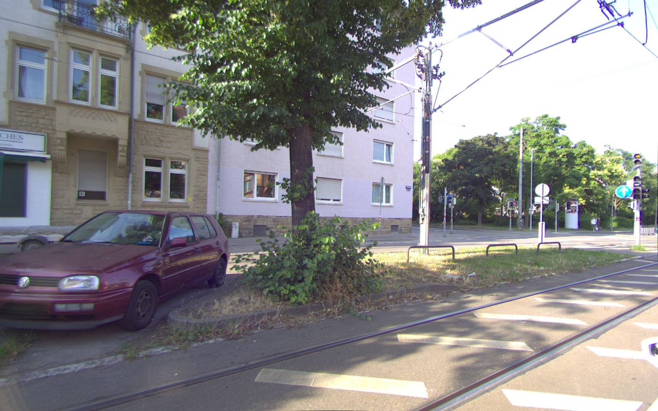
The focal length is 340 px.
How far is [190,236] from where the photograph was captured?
5532 millimetres

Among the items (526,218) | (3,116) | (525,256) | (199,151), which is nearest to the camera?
(525,256)

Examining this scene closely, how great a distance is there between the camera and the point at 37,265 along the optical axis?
354cm

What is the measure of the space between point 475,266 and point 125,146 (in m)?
14.7

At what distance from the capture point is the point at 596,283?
755 cm

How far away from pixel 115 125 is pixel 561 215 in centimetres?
5440

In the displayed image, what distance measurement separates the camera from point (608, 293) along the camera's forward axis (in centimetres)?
660

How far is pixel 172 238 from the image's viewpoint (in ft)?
15.6

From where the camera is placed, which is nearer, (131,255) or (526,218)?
(131,255)

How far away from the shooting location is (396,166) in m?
24.5

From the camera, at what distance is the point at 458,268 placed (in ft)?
26.7

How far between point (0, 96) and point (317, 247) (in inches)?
579

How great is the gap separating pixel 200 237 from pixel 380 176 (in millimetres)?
16655

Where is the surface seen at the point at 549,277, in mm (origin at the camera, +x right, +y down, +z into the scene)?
(5203, 1588, 8052)

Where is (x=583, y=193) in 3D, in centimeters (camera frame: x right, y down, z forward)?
(3729, -204, 4999)

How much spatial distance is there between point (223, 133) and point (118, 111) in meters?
11.3

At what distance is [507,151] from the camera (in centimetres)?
3894

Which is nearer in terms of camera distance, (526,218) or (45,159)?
(45,159)

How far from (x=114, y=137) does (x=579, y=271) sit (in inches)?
672

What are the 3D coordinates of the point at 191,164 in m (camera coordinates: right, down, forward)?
(-6.78, -2.01, 16.36)

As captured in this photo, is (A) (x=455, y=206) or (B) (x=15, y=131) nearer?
(B) (x=15, y=131)

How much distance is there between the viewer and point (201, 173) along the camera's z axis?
16.6 meters

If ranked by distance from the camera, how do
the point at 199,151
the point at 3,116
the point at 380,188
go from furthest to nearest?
1. the point at 380,188
2. the point at 199,151
3. the point at 3,116
